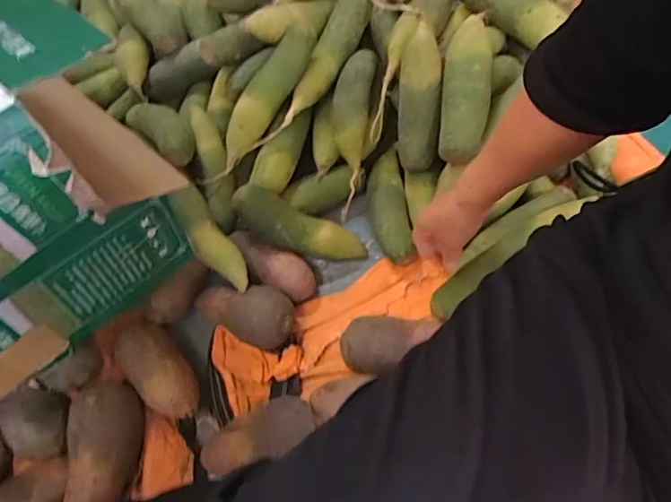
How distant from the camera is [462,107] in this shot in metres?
0.65

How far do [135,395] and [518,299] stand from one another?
479mm

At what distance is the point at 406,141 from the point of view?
0.70 m

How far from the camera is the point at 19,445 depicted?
591mm

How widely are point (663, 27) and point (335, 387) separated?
470 mm

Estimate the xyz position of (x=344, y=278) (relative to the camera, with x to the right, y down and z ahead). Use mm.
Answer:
(14, 40, 733)

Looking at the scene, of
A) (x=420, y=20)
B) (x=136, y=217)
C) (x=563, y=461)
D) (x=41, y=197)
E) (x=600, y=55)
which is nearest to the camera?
(x=563, y=461)

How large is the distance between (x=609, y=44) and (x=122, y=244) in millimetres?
479

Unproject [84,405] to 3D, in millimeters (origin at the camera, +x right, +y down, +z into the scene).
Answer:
(-284, 175, 574)

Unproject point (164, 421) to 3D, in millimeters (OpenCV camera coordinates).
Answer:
(-211, 211, 627)

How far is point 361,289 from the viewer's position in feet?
2.37

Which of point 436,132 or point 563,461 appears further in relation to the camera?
point 436,132

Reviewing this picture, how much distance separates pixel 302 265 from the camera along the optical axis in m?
0.69

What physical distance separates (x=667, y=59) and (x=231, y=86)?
613mm

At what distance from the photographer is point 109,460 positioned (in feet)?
1.87

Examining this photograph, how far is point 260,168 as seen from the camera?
2.379ft

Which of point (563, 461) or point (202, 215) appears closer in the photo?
point (563, 461)

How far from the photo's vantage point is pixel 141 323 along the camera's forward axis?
663 millimetres

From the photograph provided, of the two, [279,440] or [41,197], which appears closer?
[41,197]

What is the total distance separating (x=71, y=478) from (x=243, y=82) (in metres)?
0.56

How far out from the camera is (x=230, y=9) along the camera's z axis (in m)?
0.76

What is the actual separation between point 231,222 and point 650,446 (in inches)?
22.01

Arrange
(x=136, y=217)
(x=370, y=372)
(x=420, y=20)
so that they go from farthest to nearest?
(x=420, y=20)
(x=370, y=372)
(x=136, y=217)
